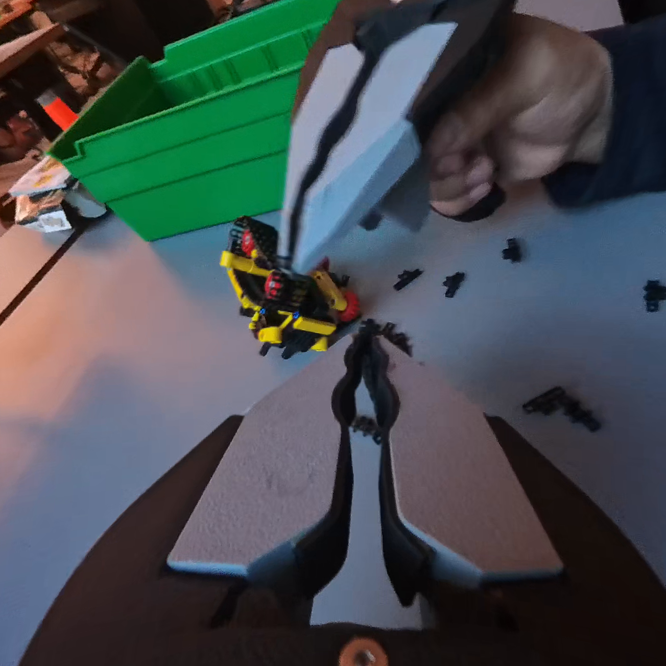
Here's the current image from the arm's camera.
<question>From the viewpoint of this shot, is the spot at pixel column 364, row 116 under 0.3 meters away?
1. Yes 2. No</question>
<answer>1.</answer>
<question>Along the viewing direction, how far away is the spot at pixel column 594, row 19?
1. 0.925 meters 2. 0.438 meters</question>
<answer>2.</answer>
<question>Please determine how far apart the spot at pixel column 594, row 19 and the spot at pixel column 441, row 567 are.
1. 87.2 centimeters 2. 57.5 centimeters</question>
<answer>2.</answer>
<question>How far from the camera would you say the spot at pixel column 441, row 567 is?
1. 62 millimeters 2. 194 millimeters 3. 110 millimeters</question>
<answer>1.</answer>
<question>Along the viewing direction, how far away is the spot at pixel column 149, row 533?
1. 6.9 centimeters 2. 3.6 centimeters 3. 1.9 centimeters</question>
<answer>1.</answer>
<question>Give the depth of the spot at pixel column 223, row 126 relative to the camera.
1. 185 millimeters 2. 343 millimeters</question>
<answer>2.</answer>
